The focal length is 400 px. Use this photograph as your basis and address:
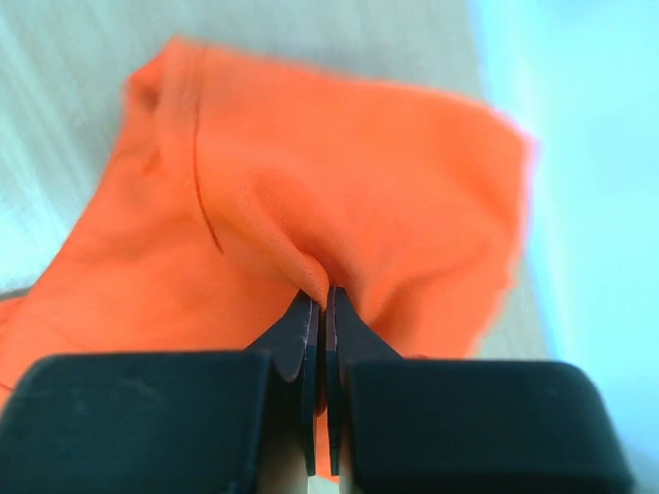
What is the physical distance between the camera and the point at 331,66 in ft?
0.77

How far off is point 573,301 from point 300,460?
384 millimetres

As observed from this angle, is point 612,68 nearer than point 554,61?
Yes

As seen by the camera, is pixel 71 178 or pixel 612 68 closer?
pixel 71 178

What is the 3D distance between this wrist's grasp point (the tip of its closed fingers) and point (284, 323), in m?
0.05

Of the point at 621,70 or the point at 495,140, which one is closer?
the point at 495,140

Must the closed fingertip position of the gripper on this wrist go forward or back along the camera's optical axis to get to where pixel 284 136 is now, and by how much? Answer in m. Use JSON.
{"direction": "forward", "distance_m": 0.019}

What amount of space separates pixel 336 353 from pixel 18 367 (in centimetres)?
16.2

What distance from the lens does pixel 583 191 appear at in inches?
12.66

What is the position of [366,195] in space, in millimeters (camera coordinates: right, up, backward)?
(15, 22, -173)

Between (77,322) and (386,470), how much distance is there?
0.602ft

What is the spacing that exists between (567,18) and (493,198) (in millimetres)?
183

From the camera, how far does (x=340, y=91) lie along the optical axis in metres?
0.18

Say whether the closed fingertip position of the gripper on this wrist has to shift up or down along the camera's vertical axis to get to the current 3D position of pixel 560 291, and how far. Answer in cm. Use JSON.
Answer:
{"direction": "down", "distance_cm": 2.4}

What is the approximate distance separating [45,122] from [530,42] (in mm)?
320

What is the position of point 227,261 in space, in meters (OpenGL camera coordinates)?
(-0.047, -0.007, -0.183)

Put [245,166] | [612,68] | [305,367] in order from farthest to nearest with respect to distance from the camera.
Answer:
[612,68], [245,166], [305,367]

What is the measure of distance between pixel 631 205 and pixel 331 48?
0.807ft

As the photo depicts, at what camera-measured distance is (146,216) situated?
0.592 feet

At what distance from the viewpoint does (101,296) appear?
0.17 metres

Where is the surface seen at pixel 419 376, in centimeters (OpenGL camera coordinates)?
(0.7, -1.1, -3.4)

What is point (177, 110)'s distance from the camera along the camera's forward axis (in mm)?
169

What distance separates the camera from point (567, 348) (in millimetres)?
397

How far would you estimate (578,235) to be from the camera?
343 millimetres

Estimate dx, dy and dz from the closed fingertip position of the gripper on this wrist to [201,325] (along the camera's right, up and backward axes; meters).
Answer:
(-0.056, -0.018, -0.032)

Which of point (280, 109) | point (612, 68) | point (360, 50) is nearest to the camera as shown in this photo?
point (280, 109)

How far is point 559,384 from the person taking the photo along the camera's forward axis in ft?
0.11
